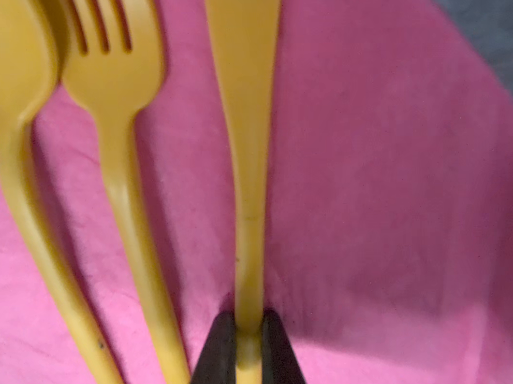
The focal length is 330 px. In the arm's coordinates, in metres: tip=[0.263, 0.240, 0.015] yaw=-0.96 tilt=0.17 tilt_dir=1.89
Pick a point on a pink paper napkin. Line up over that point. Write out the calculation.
Pink paper napkin: pixel (461, 318)
Where the gripper would land: (245, 335)
Offset right in the image ≈ 0.056 m
Offset up in the image ≈ 0.015 m
Image right, in the arm's axes = (cos(yaw), sin(yaw)) = (cos(-0.96), sin(-0.96)) = (0.574, -0.819)
Image up, in the arm's axes = (-sin(yaw), cos(yaw)) = (0.819, 0.574)
Move = offset right * image right + offset up * image up = 0.056 * (0.574, -0.819) + 0.015 * (0.819, 0.574) = (0.044, -0.037) m
New position = tip + move = (0.263, 0.240) + (0.044, -0.037) = (0.307, 0.203) m
Length of the move = sqrt(0.044^2 + (-0.037)^2) = 0.057 m
Lined up before the move (within 0.02 m)? 0.057 >= 0.02, so no
